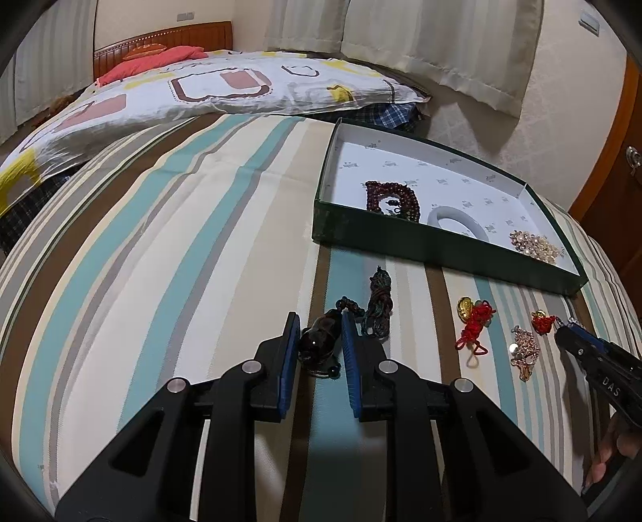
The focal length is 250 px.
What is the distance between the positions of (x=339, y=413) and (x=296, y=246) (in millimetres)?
113

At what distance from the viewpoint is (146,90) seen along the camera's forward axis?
38.5cm

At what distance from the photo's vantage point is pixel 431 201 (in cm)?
24.4

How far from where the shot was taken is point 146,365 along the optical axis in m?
0.10

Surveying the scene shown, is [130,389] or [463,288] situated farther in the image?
[463,288]

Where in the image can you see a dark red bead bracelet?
(393, 197)

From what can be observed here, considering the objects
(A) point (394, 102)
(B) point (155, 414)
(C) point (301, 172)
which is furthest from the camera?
(A) point (394, 102)

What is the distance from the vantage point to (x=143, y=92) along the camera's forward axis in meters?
0.37

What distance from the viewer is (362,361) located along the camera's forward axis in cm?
8.0

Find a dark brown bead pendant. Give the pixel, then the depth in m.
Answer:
(316, 345), 0.110 m

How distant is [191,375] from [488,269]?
0.23 meters

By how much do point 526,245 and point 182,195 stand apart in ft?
1.20

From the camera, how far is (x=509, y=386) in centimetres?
11.6

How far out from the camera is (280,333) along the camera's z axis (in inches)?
5.12

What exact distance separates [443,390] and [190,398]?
0.259 ft

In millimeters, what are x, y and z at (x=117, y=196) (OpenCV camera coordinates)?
(-216, -66, 189)

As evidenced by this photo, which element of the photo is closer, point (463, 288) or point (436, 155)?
point (463, 288)

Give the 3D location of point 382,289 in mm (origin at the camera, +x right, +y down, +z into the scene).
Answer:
(37, 18, 143)

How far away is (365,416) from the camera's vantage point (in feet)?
0.20

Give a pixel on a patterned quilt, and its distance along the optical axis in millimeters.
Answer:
(180, 100), 387 millimeters
